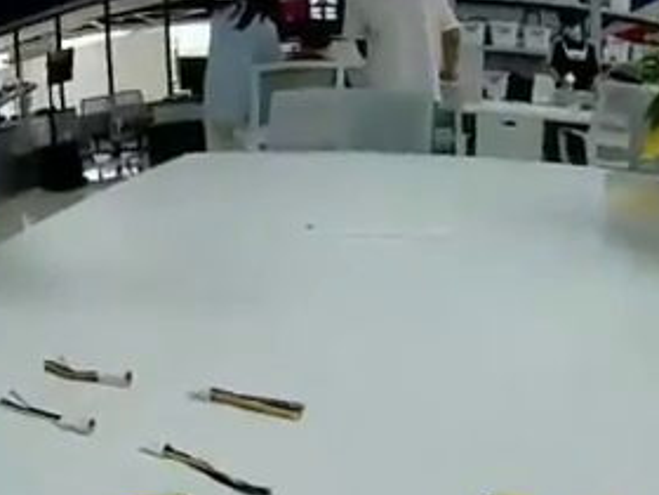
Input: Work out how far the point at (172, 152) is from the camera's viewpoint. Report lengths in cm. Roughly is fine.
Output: 492
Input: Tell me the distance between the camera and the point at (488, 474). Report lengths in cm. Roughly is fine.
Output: 25
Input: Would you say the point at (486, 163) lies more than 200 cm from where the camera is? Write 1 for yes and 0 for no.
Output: 0
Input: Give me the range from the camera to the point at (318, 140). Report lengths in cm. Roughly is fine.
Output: 132
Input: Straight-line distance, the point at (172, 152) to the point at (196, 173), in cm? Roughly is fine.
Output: 415
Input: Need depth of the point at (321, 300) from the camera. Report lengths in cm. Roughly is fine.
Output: 47
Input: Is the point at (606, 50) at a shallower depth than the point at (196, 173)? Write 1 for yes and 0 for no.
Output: 0
